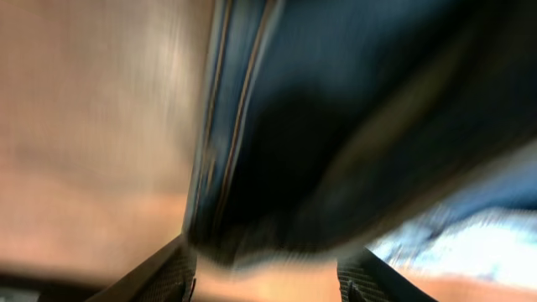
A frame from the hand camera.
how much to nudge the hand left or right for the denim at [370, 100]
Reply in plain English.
Looks like 2.5 centimetres to the right.
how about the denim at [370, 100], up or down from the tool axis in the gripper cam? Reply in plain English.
Needs to go up.
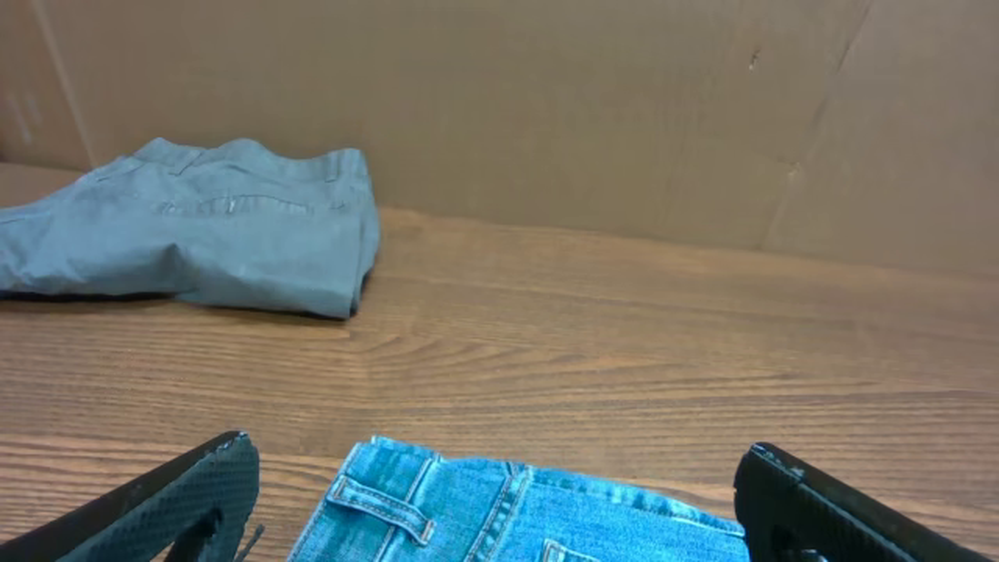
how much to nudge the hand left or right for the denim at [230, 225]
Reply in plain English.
Looks like 22.9 centimetres to the left.
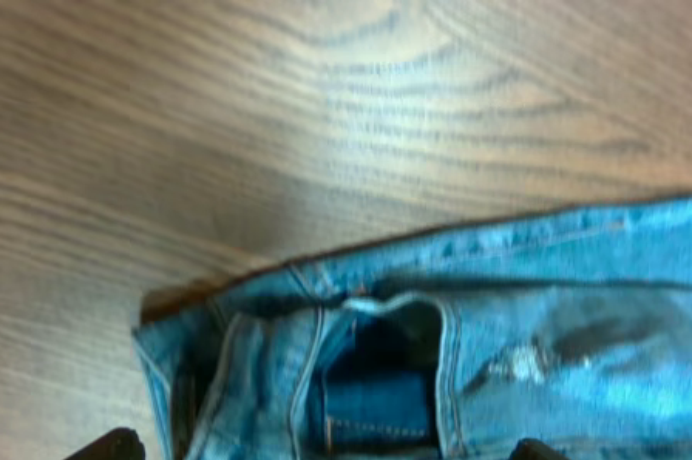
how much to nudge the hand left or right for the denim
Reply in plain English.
Looks like 15.2 centimetres to the right.
